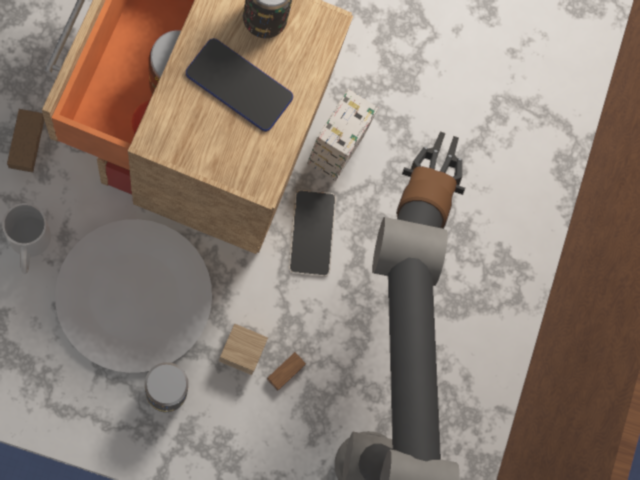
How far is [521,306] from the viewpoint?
7.460 feet

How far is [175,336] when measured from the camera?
2.189m

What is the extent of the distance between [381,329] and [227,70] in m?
0.534

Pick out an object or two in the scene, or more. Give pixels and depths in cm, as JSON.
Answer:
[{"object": "box", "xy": [25, 140], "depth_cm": 220.7}]

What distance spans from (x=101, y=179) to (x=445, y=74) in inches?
24.04

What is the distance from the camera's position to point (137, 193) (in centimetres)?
215.0

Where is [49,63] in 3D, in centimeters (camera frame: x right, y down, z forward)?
(-39.7, -25.9, 201.5)

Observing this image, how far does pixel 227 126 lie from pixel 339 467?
58.0 centimetres

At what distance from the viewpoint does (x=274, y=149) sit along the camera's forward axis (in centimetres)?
194.6

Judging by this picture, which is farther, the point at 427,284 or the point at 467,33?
the point at 467,33

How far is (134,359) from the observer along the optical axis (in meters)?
2.173

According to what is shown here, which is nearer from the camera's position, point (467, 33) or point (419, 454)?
point (419, 454)

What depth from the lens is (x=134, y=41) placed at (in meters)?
2.118

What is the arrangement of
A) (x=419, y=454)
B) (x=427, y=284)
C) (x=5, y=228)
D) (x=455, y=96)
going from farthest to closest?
(x=455, y=96) > (x=5, y=228) > (x=427, y=284) > (x=419, y=454)

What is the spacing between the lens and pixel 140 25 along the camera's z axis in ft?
6.970

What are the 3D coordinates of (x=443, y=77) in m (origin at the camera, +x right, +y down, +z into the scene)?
(0.211, -0.277, 2.341)

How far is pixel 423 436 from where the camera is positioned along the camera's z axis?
1.688 m

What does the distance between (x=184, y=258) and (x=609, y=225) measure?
674mm
